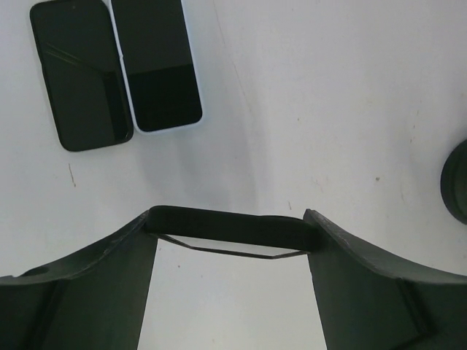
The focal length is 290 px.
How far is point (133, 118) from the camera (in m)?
0.293
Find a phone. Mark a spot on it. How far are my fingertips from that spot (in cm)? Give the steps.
Where the fingertips would meet: at (232, 211), depth: about 14.9 cm
Phone: at (74, 30), depth: about 28.1 cm
Forward = object depth - fingertip depth = 28.1 - 14.9 = 13.2 cm
Right of the fingertips: about -15.9 cm
Down from the fingertips: about -16.3 cm
Straight-line distance = sqrt(forward^2 + right^2 + down^2) = sqrt(13.2^2 + (-15.9)^2 + (-16.3)^2) = 26.3 cm
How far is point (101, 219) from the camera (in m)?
0.311
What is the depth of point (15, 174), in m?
0.302
